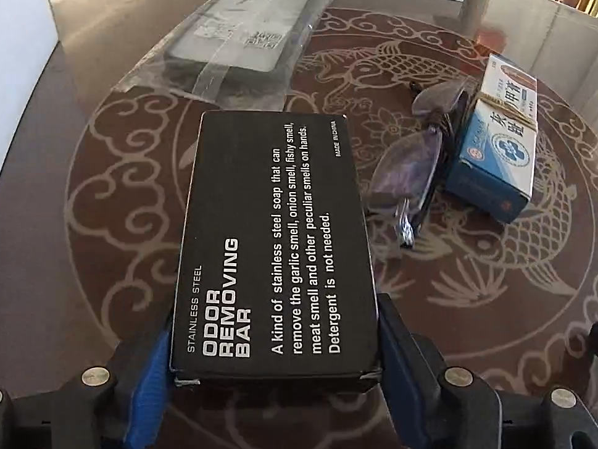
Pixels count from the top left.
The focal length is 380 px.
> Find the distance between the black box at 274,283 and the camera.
Roughly 10.7 centimetres.
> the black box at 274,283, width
5.7 centimetres, roughly.
